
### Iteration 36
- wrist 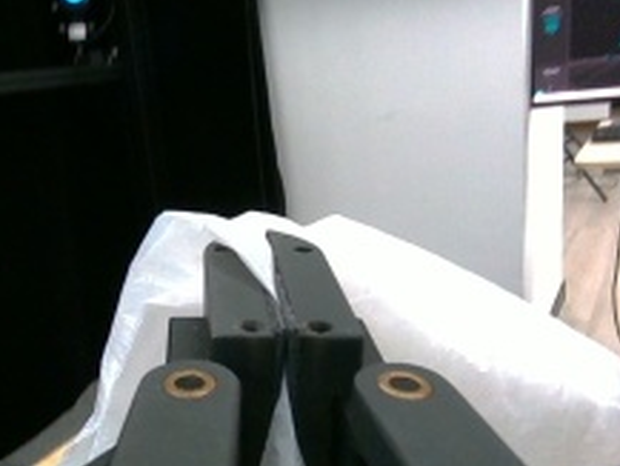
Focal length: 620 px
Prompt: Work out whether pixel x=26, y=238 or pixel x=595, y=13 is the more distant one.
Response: pixel x=595, y=13


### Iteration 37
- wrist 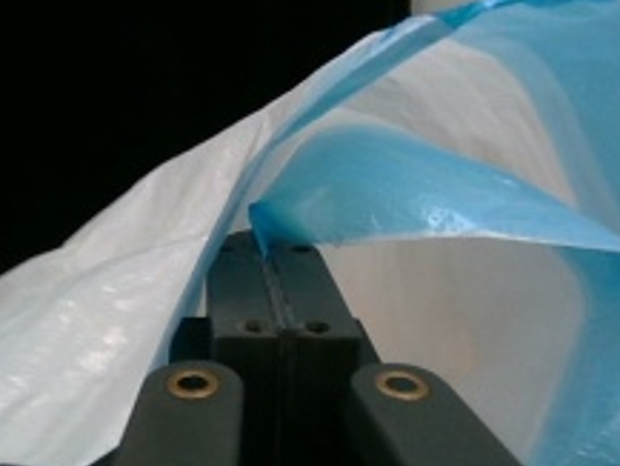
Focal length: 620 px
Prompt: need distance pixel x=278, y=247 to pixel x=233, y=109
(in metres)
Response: about 1.54 m

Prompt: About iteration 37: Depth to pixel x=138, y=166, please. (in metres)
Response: about 1.47 m


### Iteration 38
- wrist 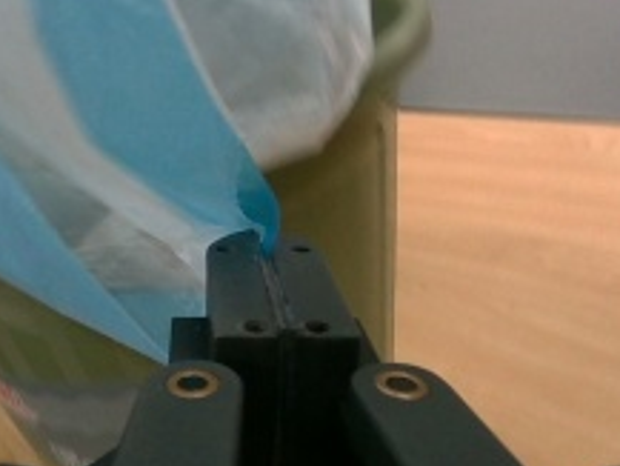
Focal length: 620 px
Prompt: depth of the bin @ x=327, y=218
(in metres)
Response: about 0.19 m

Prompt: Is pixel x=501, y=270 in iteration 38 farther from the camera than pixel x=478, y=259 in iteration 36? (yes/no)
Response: no


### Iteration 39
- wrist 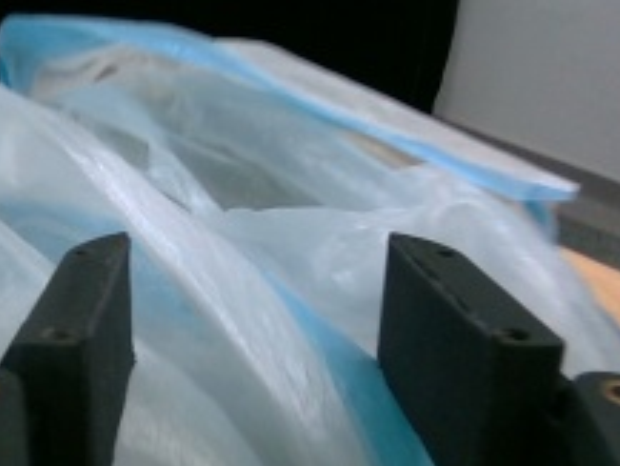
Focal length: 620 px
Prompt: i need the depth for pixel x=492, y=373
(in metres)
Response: about 0.07 m

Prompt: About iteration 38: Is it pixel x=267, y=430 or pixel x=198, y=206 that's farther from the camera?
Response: pixel x=198, y=206

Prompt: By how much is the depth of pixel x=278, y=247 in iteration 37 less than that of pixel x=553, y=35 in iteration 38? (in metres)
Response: 1.71 m

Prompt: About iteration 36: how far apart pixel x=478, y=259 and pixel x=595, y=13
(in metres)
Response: about 0.70 m

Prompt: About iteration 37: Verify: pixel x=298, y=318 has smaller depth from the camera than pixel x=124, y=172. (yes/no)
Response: yes

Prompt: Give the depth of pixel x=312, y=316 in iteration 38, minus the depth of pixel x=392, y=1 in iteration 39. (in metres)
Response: -1.55 m

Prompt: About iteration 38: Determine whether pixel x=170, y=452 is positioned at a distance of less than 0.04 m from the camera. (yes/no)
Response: no

